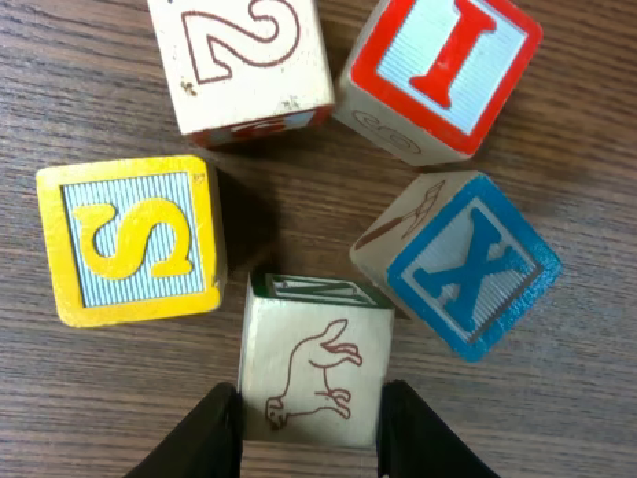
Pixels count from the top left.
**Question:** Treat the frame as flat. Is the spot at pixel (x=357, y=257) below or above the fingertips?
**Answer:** In the frame, the spot at pixel (x=357, y=257) is above the fingertips.

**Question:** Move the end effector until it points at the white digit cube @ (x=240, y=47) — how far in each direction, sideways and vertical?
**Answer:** 1.2 centimetres to the left and 7.0 centimetres up to line up with the white digit cube @ (x=240, y=47).

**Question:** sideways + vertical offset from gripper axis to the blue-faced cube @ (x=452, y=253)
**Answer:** In gripper coordinates, pointing the fingers straight at the blue-faced cube @ (x=452, y=253) calls for a shift of 2.8 centimetres to the right and 3.2 centimetres up.

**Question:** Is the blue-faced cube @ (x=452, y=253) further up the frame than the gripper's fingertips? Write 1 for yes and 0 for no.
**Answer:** 1.

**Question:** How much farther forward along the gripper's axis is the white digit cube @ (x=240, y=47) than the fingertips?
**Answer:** The white digit cube @ (x=240, y=47) is 1.6 centimetres ahead.

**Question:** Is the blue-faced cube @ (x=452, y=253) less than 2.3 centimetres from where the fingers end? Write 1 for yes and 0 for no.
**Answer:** 0

